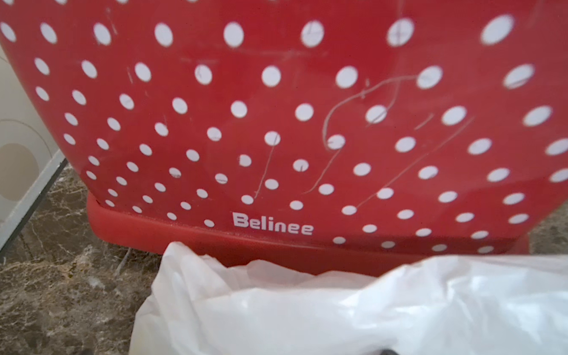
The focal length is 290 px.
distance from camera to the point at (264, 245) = 16.2 cm
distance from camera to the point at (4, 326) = 15.2 cm
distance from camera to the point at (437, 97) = 10.3 cm
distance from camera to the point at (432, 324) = 10.6 cm
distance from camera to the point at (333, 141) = 11.5 cm
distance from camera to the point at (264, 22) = 9.0 cm
